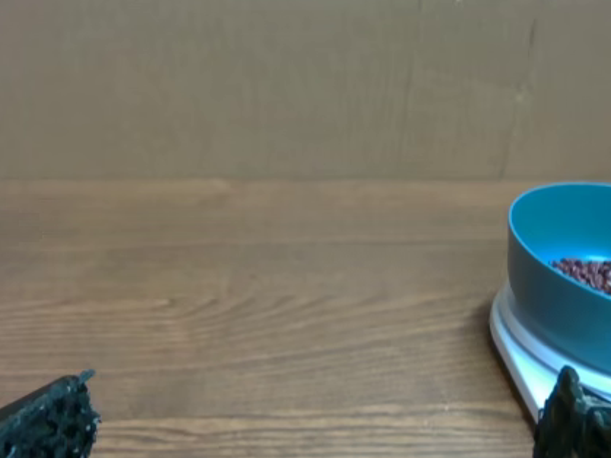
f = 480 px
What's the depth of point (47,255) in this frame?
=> The depth is 44 cm.
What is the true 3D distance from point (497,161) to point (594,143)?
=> Best guess: 13 cm.
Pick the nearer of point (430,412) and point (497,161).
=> It's point (430,412).
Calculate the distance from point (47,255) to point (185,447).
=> They're about 26 cm apart.
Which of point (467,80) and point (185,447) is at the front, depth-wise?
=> Looks like point (185,447).
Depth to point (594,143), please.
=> Its depth is about 61 cm.
